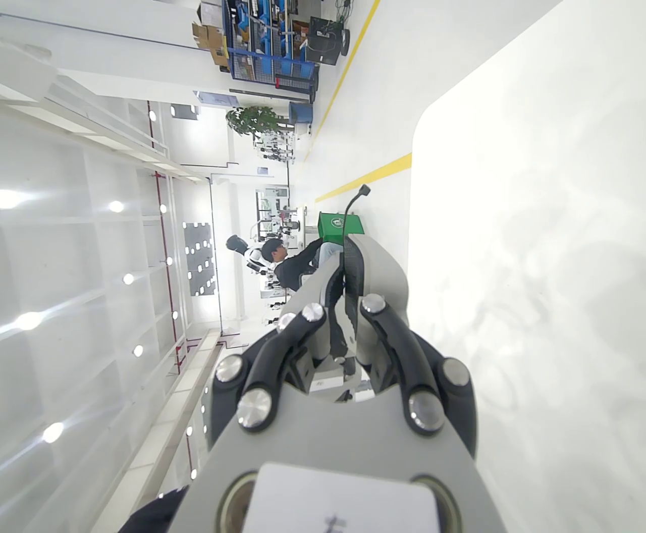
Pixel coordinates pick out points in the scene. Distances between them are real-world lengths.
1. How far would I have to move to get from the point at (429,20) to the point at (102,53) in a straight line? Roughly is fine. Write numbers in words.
Four hundred ninety-five centimetres
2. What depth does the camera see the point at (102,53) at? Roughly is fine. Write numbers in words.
Three hundred forty-one centimetres
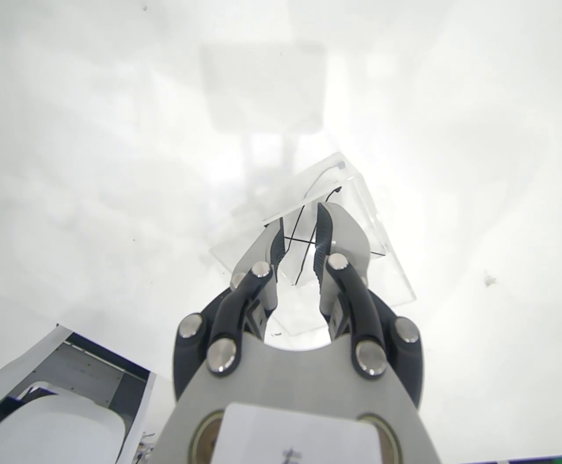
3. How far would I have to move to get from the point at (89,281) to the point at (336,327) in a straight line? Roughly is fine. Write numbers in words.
Twenty-five centimetres
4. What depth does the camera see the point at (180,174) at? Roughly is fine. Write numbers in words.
Thirteen centimetres
